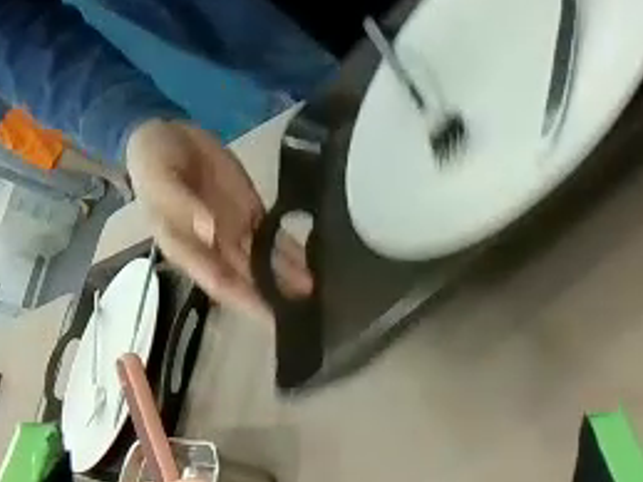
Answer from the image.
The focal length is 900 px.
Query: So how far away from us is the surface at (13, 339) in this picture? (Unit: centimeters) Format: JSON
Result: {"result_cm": 257.3}
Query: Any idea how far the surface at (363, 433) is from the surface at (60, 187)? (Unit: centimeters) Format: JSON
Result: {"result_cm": 544.1}
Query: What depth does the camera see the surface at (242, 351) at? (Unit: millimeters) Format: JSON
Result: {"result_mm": 785}
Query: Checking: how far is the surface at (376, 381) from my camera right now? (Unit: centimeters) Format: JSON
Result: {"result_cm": 60.2}
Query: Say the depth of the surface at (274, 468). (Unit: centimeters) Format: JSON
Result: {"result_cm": 66.8}
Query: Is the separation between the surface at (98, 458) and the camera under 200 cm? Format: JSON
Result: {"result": true}
